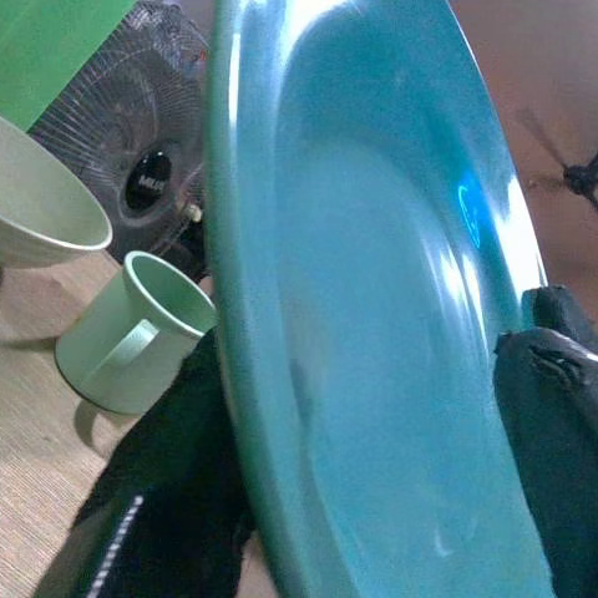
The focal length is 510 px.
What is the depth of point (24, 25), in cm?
37.9
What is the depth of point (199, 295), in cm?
38.2
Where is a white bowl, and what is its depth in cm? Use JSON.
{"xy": [18, 211], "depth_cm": 36.9}
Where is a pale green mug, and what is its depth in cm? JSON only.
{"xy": [120, 355], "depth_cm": 29.0}
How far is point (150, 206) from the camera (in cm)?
77.0
